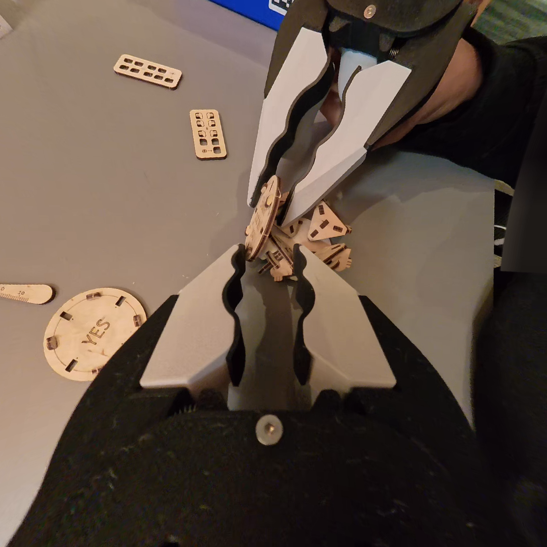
Give the 3D distance separating the point at (x=329, y=226) and the wooden puzzle assembly at (x=282, y=258). Use meters. Answer: Approximately 0.036 m
Along the viewing direction, how far away is the wooden puzzle assembly at (x=282, y=258) (meters)? Answer: Approximately 0.146 m
From the camera, how far is the point at (x=329, y=226) (meters)? Answer: Approximately 0.145 m
Compute the depth of the point at (x=454, y=287) in camera coordinates. Use meters. Answer: Approximately 0.192 m
Taking depth into account, what's the distance between the point at (x=311, y=322) and the point at (x=454, y=287) (meters)? Answer: Approximately 0.176 m
What's the length of the vector from the point at (x=506, y=332) to the point at (x=136, y=139) (meters)? Answer: Approximately 0.313 m
Measure the straight-line distance from the point at (x=434, y=85) to the point at (x=422, y=482). Use meters. Answer: Approximately 0.160 m
Quick one: the point at (x=434, y=85) nearer the lens than the point at (x=136, y=139)? Answer: Yes
